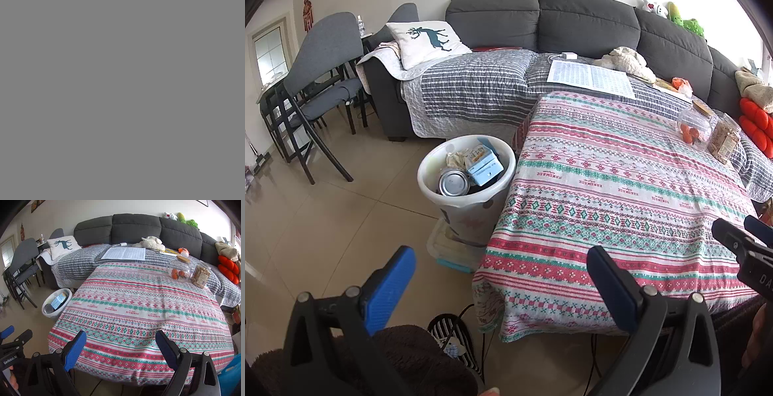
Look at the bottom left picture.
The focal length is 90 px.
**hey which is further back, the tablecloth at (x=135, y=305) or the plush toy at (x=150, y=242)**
the plush toy

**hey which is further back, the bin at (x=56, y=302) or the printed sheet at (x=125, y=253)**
the printed sheet

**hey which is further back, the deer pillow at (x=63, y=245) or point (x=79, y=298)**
the deer pillow at (x=63, y=245)

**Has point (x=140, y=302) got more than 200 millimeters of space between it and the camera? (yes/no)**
yes

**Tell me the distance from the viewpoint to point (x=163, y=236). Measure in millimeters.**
762 millimeters

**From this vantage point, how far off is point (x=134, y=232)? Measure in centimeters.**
77.4 centimeters

